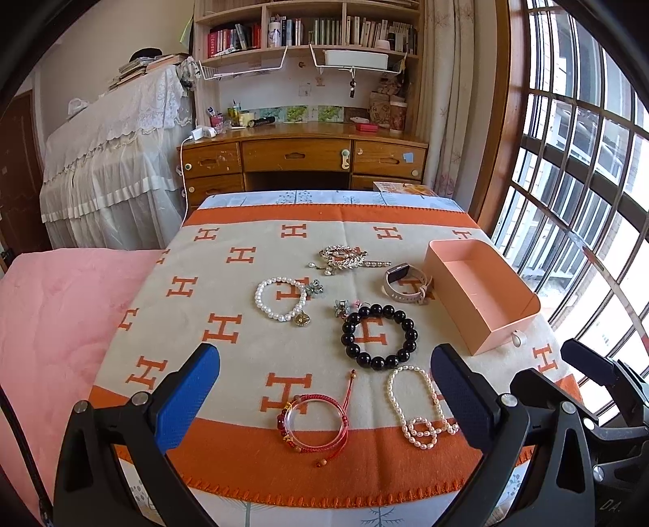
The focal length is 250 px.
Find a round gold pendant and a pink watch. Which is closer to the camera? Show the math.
Round gold pendant: at (303, 319), depth ≈ 29.5 cm
Pink watch: at (400, 271), depth ≈ 34.4 cm
Depths: 29.5 < 34.4
Answer: round gold pendant
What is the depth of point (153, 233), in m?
1.146
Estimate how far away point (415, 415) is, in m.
0.206
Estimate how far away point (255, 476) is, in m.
0.160
